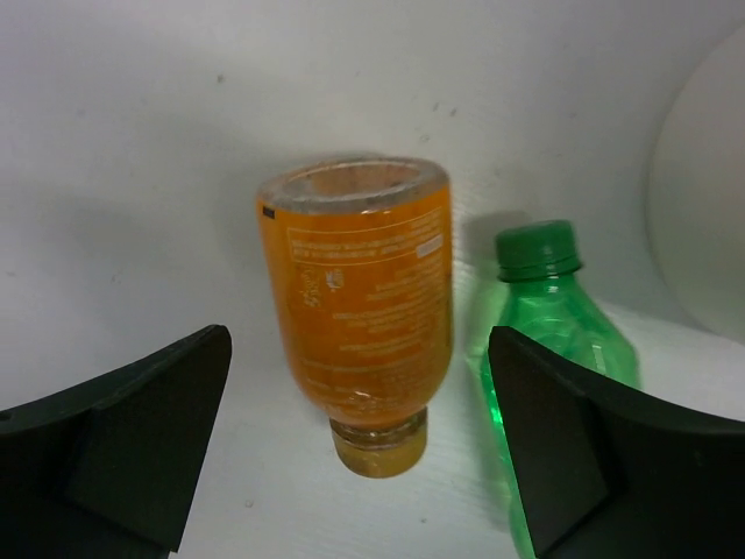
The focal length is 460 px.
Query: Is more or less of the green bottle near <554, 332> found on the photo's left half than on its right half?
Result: Less.
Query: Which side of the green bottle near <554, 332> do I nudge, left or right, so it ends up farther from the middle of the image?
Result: Left.
